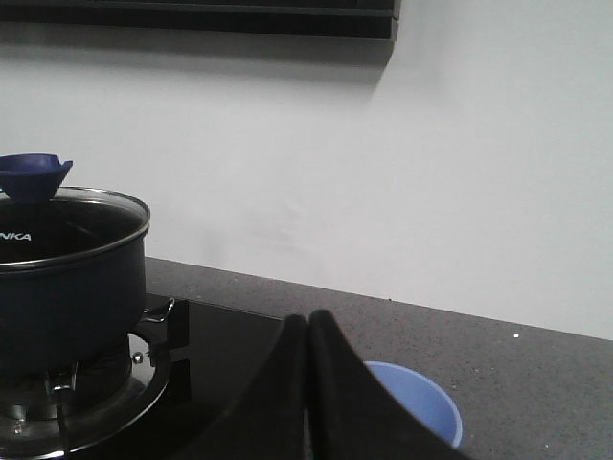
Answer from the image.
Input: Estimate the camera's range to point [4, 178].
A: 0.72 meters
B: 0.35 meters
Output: B: 0.35 meters
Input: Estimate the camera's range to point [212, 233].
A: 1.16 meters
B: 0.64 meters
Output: B: 0.64 meters
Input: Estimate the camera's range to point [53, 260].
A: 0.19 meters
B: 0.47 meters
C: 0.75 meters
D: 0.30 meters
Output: D: 0.30 meters
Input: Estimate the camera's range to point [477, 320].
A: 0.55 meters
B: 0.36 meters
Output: A: 0.55 meters
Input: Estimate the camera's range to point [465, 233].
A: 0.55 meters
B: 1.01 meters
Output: A: 0.55 meters
